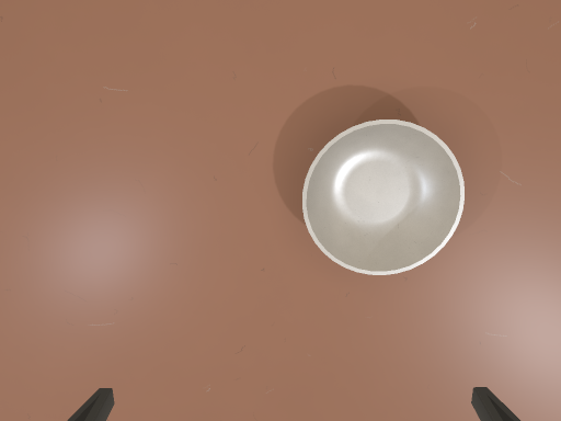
(1) I'm trying to figure out if the point at x=547, y=84 or the point at x=182, y=372 is closer to the camera. Which?
Solution: point at x=547, y=84
(2) What's the distance from my viewpoint to the bowl at x=382, y=196 (cm)? Just the number.
Solution: 36.6
(3) Check: the point at x=133, y=139 nearer than 70 cm to camera?
Solution: Yes
